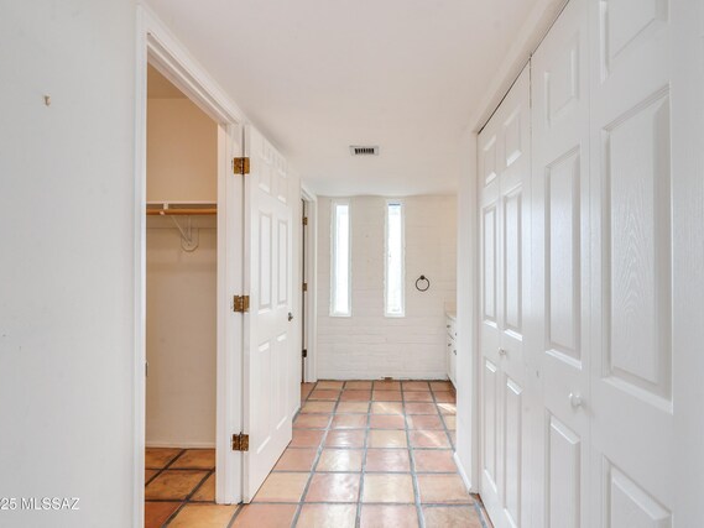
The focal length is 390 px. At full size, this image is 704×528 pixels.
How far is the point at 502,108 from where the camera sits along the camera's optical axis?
1.85 metres

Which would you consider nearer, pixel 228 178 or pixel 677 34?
pixel 677 34

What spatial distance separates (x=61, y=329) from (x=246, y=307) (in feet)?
4.06

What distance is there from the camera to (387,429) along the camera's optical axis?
127 inches

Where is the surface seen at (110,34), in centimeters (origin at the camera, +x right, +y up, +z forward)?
(-73, 70, 121)

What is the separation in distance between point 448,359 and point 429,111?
3129mm

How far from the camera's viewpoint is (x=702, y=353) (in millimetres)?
604

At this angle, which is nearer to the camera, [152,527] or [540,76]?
[540,76]

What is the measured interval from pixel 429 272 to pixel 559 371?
359 cm

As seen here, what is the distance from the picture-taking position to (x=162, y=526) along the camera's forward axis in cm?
204

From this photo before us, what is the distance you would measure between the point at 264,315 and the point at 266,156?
103cm

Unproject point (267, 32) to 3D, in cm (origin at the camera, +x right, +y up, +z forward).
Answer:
(-32, 90, 151)

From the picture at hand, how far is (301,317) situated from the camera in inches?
174

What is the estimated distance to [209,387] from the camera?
111 inches

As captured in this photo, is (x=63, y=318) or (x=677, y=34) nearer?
(x=677, y=34)

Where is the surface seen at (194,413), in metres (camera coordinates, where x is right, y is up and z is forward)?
(-1.13, -1.08, 2.85)

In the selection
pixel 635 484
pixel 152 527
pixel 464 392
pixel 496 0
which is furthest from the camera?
pixel 464 392

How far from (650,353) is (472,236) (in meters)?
1.55

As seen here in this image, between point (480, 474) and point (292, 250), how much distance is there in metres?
2.20

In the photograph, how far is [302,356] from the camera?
15.5ft

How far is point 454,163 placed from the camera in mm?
3350

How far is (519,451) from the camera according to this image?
1576 mm

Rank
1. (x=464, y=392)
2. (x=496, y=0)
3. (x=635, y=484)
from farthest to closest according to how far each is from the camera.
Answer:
(x=464, y=392) > (x=496, y=0) > (x=635, y=484)
